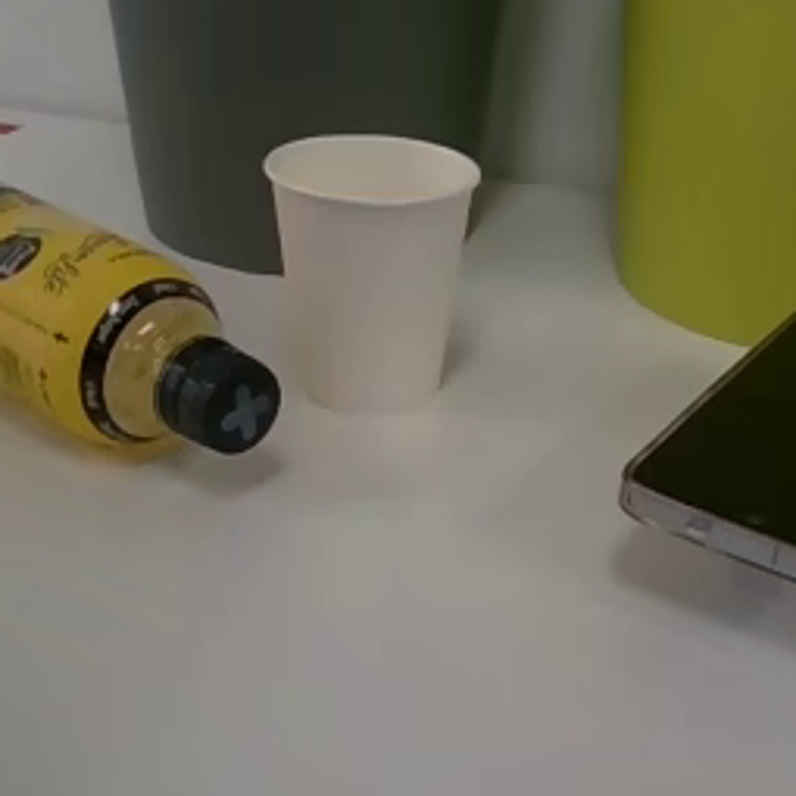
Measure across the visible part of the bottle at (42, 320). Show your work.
Actual size ~ 6.1 cm
Edge pixels: (4, 397), (89, 226)
Size in pixels = sqrt((89 - 4)**2 + (397 - 226)**2) = 191 px
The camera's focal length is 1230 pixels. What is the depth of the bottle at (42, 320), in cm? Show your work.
Distance = focal length * actual size / size in pixels = 1230 * 6.1 / 191 = 39.3 cm
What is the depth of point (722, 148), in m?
0.477
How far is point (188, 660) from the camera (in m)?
0.316
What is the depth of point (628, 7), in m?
0.498
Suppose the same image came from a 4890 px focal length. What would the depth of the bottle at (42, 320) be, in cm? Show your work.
Distance = focal length * actual size / size in pixels = 4890 * 6.1 / 191 = 156.2 cm
